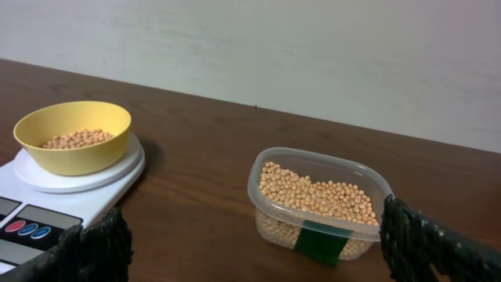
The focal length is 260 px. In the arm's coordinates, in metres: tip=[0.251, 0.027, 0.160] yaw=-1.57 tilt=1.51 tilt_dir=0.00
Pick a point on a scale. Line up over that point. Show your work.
Scale: pixel (51, 202)
Going straight down, the gripper lands: below the picture
Offset right in the picture ≈ -0.199 m
Offset up in the picture ≈ 0.138 m
Picture right, in the arm's axes = (cos(yaw), sin(yaw)) = (cos(-1.57), sin(-1.57)) = (0.001, -1.000)
Picture up, in the arm's axes = (-sin(yaw), cos(yaw)) = (1.000, 0.001)
Move = offset right · picture right + offset up · picture up = -0.199 · (0.001, -1.000) + 0.138 · (1.000, 0.001) = (0.138, 0.199) m
Target = tip + move = (0.251, 0.027) + (0.138, 0.199) = (0.389, 0.226) m
Length of the move = √(0.138² + 0.199²) = 0.242 m
Lined up before the move (within 0.02 m)? 0.242 ≥ 0.02, so no
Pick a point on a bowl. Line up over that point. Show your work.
Bowl: pixel (65, 117)
Going straight down, the gripper lands: below the picture
Offset right in the picture ≈ -0.238 m
Offset up in the picture ≈ 0.240 m
Picture right, in the arm's axes = (cos(yaw), sin(yaw)) = (cos(-1.57), sin(-1.57)) = (0.001, -1.000)
Picture up, in the arm's axes = (-sin(yaw), cos(yaw)) = (1.000, 0.001)
Move = offset right · picture right + offset up · picture up = -0.238 · (0.001, -1.000) + 0.240 · (1.000, 0.001) = (0.240, 0.238) m
Target = tip + move = (0.251, 0.027) + (0.240, 0.238) = (0.491, 0.265) m
Length of the move = √(0.240² + 0.238²) = 0.338 m
Lined up before the move (within 0.02 m)? 0.338 ≥ 0.02, so no
